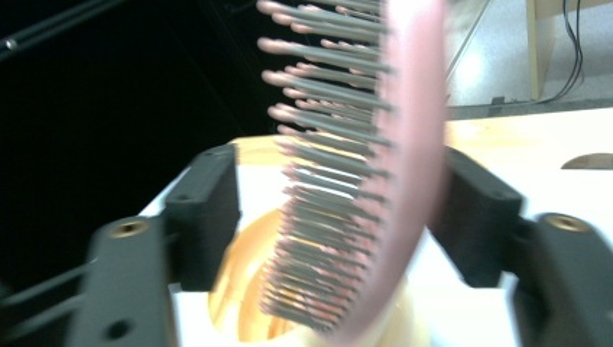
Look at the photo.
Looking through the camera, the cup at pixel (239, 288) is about 17.3 centimeters away.
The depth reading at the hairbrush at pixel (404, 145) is 6.1 centimeters.
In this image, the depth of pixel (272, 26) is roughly 122.3 centimeters.
